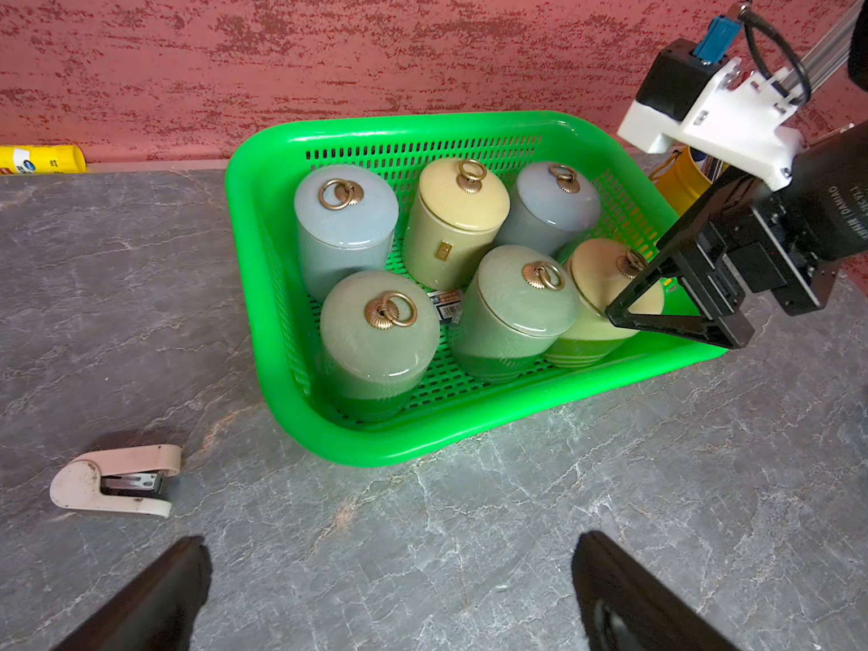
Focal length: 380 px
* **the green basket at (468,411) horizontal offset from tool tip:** right: 4.6 centimetres
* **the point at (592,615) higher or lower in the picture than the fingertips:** lower
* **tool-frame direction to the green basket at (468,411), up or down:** down
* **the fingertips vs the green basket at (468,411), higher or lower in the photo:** lower
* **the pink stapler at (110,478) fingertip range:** 23.2 centimetres
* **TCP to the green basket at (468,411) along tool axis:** 11.9 centimetres
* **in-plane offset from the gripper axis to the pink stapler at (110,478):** left: 17.7 centimetres, then down: 9.6 centimetres
